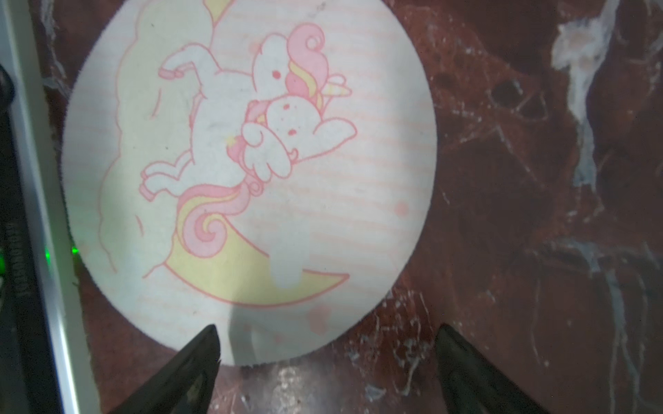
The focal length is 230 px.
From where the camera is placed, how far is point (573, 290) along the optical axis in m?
0.10

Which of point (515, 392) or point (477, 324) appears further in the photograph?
point (477, 324)

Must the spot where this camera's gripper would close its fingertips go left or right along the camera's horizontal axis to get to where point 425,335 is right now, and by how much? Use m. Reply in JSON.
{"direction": "right", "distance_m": 0.043}

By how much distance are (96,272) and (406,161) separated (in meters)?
0.15

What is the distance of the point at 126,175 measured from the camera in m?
0.11

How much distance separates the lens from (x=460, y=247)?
0.10m

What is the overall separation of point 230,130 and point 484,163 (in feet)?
0.37

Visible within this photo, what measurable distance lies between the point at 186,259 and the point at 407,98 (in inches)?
4.76

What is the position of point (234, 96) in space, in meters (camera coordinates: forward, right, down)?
(0.109, -0.042, -0.047)

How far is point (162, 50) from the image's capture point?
0.11m

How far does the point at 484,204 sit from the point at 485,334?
0.05 meters

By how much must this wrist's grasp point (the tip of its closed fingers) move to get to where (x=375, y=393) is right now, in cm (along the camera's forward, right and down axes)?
(0.7, 2.1, 2.7)

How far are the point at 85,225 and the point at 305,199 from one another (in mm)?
109

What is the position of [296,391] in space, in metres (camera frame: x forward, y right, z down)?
(0.105, -0.013, 0.079)

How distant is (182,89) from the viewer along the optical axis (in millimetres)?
111

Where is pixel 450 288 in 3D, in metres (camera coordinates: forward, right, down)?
(0.100, 0.054, 0.034)

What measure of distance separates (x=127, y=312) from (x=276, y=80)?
0.404ft

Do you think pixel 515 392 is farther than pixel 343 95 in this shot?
No

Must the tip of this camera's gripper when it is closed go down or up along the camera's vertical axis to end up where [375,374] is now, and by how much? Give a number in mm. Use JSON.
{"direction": "down", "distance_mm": 19}

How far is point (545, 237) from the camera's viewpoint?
0.10 m

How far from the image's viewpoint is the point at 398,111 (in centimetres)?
10.2

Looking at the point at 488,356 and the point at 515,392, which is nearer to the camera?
the point at 515,392

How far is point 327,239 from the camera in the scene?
0.10 m

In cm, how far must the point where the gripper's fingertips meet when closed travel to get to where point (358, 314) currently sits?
1.7

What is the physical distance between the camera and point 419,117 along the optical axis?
0.330ft
